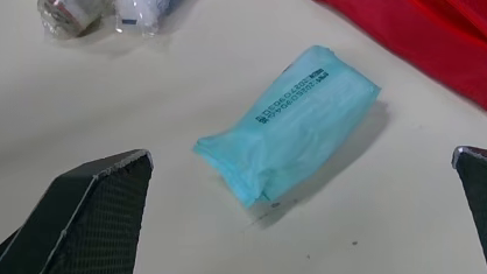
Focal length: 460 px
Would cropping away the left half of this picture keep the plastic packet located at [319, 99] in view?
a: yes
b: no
a
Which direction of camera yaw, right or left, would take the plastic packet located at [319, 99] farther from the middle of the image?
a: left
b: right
a
